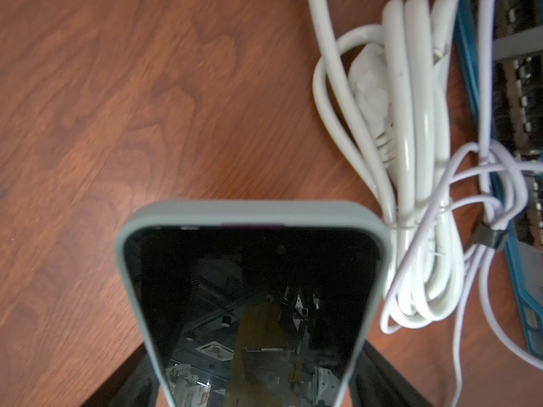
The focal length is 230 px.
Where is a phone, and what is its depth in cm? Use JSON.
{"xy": [277, 345], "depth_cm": 8.3}
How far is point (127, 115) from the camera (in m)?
0.118
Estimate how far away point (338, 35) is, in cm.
11.9
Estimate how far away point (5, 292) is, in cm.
14.0
